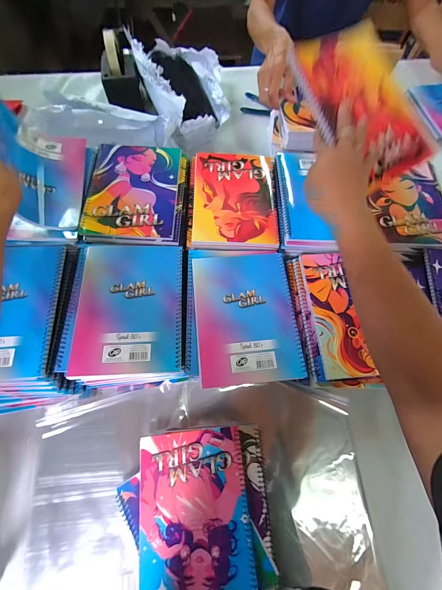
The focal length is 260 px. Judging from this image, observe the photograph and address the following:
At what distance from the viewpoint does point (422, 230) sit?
0.447 metres

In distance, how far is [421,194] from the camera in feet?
1.570

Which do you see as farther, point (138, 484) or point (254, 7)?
point (254, 7)

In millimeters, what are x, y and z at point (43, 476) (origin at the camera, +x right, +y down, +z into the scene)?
(-261, 268, 390)

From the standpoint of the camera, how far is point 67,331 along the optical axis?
0.371 m

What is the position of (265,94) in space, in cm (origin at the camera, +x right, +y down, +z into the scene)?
(9.4, -41.6, 54.6)

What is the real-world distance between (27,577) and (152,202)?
1.817 feet

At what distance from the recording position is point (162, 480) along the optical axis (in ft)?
1.207

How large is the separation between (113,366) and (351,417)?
0.385 m

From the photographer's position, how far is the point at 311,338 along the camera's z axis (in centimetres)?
38.3

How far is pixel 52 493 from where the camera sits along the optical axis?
15.23 inches

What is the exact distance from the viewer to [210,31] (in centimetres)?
203.9

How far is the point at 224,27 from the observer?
1998mm

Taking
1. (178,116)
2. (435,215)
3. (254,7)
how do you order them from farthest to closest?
(254,7), (178,116), (435,215)

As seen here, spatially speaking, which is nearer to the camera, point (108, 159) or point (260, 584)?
point (260, 584)

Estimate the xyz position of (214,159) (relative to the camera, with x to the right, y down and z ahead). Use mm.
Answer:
(-12, -257, 500)

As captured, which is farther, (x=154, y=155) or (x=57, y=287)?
(x=154, y=155)

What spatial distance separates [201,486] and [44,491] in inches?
9.11

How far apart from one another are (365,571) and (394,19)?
5.712ft

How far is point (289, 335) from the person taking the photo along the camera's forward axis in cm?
37.8

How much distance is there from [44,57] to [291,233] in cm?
200.8

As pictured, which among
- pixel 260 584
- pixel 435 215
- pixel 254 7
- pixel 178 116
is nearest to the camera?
pixel 260 584

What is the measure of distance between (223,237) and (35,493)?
472mm
